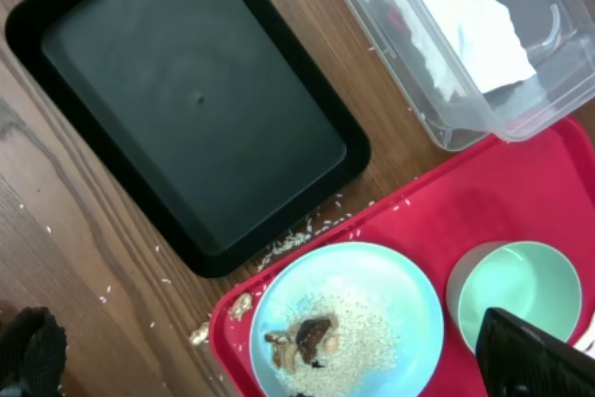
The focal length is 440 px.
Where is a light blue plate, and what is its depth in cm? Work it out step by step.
Position in the image: (411, 286)
Edges: (250, 329), (443, 329)
Size in the image = 443 - 250 = 193 px
True size ≈ 18.7 cm
Distance = focal length · true size / size in the image = 440 · 18.7 / 193 = 42.6 cm
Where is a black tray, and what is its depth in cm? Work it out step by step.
Position in the image: (189, 95)
Edges: (99, 158), (282, 21)
Size in the image = √((282 - 99)² + (158 - 21)²) = 229 px
True size ≈ 20.8 cm
Distance = focal length · true size / size in the image = 440 · 20.8 / 229 = 40.0 cm
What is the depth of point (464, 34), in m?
0.391
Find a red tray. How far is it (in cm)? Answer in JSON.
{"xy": [457, 203], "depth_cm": 42.7}
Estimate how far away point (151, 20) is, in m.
0.386
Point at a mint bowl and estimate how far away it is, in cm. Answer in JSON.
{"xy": [518, 297], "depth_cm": 43.9}
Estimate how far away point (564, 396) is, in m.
0.067
